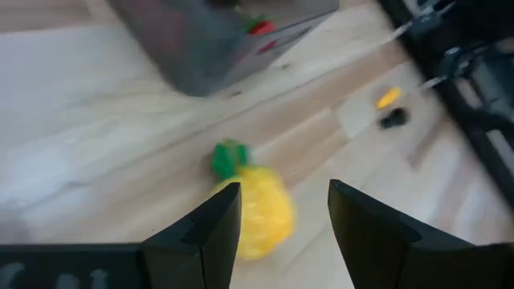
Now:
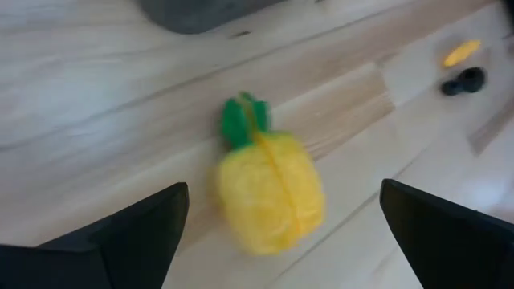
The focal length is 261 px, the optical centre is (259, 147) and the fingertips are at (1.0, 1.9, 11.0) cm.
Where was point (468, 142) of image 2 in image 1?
[407, 162]
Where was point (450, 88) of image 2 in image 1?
[386, 123]
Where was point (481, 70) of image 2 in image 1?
[404, 109]
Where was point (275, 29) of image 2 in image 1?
[257, 89]
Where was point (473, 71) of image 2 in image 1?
[399, 110]
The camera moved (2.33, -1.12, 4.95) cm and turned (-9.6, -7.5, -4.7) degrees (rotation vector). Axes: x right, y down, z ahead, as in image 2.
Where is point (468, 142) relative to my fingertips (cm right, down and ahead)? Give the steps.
In image 1: (407, 162)
Lens distortion: small, but there's too little parallax to triangulate reliably
Depth ≈ 25.5 cm
Right of the camera ≈ 20.7 cm
Down from the camera ≈ -0.4 cm
From the fingertips = (right, down, depth) - fingertips = (20.7, -0.4, 25.5) - (1.0, 1.9, 11.0) = (19.7, -2.3, 14.5) cm
Would closing now pinch that exact spot? no
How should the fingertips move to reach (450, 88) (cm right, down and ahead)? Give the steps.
In image 1: (386, 123)
Lens distortion: small, but there's too little parallax to triangulate reliably
Depth ≈ 24.0 cm
Right of the camera ≈ 17.8 cm
Down from the camera ≈ -5.4 cm
From the fingertips = (right, down, depth) - fingertips = (17.8, -5.4, 24.0) - (1.0, 1.9, 11.0) = (16.8, -7.3, 13.0) cm
Would closing now pinch that exact spot? no
